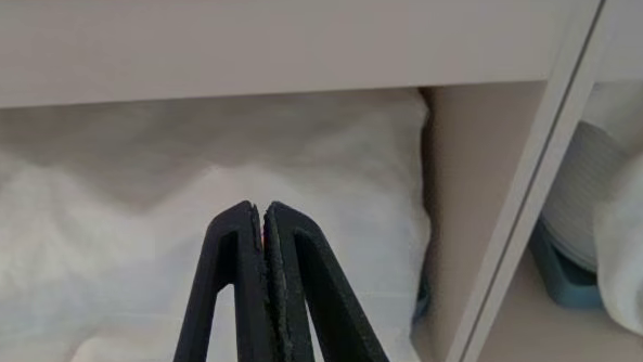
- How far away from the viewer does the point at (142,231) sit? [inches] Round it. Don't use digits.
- Twenty-seven inches.
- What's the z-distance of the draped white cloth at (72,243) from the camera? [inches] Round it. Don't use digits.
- Twenty-seven inches.
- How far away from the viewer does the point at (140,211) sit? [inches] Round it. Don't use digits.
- Twenty-seven inches.
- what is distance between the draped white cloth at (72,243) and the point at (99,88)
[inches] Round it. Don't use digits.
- Eleven inches.
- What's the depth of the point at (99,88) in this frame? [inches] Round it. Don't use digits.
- Nineteen inches.
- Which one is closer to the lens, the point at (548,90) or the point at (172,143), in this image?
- The point at (548,90).
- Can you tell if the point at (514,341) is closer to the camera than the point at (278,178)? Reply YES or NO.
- NO.
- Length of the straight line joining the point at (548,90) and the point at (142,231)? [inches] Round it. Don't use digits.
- Fifteen inches.
